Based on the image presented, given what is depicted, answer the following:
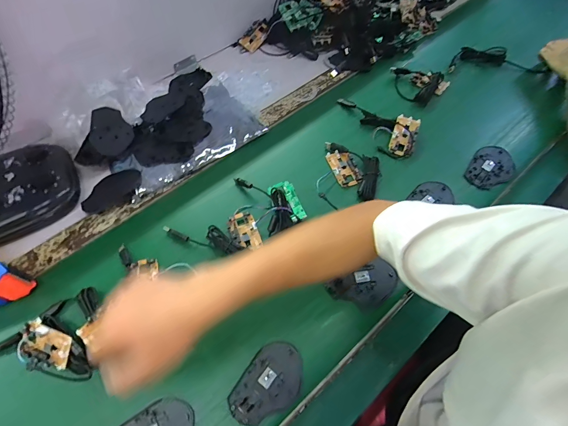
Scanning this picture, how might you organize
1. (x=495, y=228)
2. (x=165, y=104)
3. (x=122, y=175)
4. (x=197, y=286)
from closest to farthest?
(x=495, y=228) → (x=197, y=286) → (x=122, y=175) → (x=165, y=104)

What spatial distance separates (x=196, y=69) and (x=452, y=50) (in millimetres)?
662

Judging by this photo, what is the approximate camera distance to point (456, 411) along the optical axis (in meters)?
0.392

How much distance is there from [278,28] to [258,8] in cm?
15.8

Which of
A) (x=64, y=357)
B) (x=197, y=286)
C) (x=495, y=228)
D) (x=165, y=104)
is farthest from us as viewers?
(x=165, y=104)

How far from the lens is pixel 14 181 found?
56.0cm

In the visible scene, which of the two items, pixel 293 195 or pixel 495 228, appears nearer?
pixel 495 228

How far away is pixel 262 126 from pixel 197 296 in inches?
17.25

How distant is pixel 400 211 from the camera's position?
37.9cm

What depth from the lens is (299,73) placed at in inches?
30.86

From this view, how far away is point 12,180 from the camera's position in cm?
56.0

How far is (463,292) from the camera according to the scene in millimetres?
289

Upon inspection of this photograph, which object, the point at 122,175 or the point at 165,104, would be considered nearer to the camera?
the point at 122,175

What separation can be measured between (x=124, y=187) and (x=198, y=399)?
381mm

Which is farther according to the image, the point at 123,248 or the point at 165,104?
the point at 165,104

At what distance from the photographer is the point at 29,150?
602 millimetres

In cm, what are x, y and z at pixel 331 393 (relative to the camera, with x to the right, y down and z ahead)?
(6.3, 24.1, 43.2)

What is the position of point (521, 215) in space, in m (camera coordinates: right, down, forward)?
(0.195, 0.002, 0.265)

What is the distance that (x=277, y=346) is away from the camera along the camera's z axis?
451 mm

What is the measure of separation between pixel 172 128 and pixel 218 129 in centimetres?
9.6

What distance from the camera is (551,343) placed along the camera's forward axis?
0.210 metres

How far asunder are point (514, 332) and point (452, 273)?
69 mm

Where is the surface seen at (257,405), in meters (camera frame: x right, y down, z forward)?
(-0.035, 0.249, 0.419)
